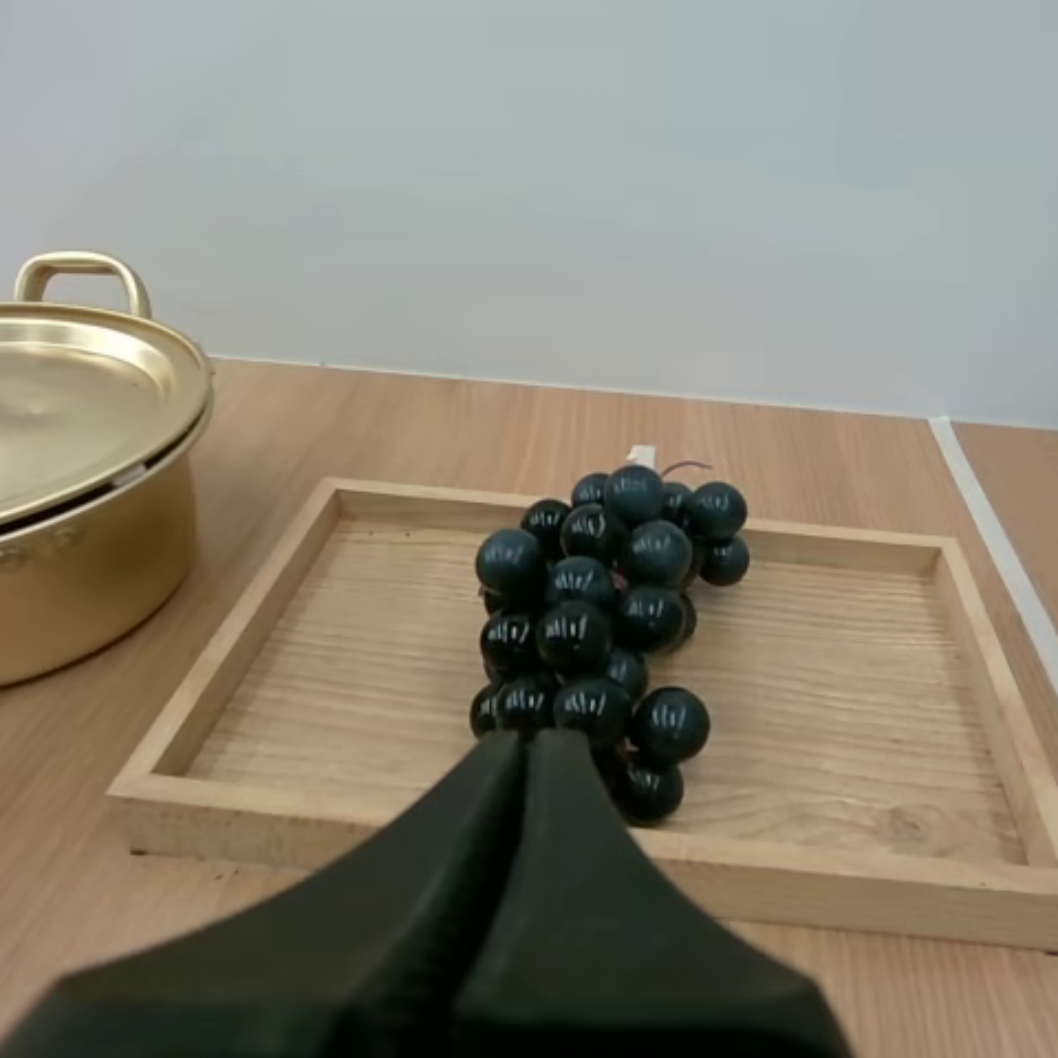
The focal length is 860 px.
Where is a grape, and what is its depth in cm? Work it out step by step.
Position in the image: (580, 633)
Edge pixels: (536, 639), (611, 639)
Size in the image = 611 − 536 = 75 px
True size ≈ 2.1 cm
Depth = focal length × true size ÷ size in the image = 860 × 2.1 ÷ 75 = 24.1 cm
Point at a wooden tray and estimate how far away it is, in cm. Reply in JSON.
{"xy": [845, 741], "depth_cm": 27.5}
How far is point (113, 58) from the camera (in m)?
0.400
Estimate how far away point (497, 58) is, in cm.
39.0
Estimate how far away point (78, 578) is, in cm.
26.8
